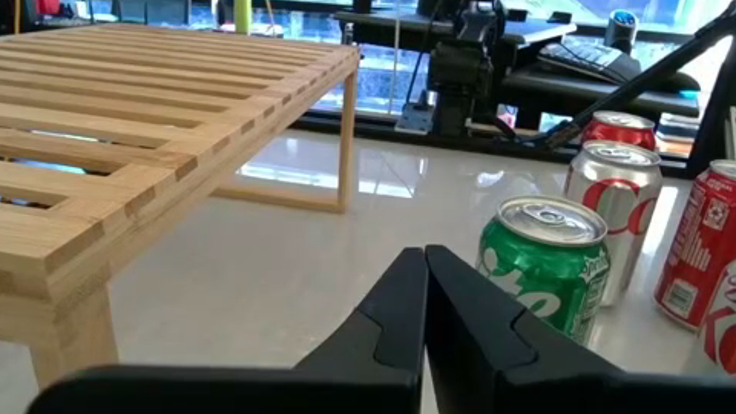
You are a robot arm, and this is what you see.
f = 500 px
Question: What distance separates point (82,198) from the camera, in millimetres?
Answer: Roughly 135 millimetres.

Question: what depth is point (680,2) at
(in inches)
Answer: Roughly 106.1 inches.

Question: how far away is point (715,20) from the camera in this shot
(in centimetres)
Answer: Roughly 65.3 centimetres.

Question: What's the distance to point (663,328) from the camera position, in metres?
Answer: Roughly 0.393 metres.

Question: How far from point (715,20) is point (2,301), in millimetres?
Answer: Roughly 816 millimetres.

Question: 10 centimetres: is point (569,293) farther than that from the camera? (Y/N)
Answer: Y.

